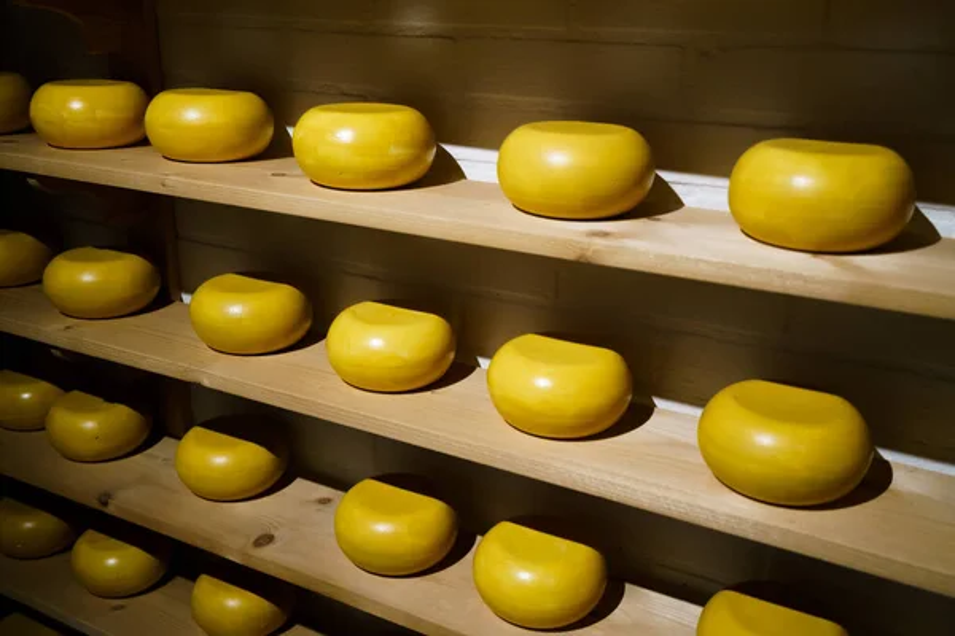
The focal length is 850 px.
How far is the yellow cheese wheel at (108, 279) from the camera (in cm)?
151.3
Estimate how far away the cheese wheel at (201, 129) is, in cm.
127.1
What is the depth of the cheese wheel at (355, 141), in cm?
114.4
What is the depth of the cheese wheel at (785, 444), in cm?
99.3
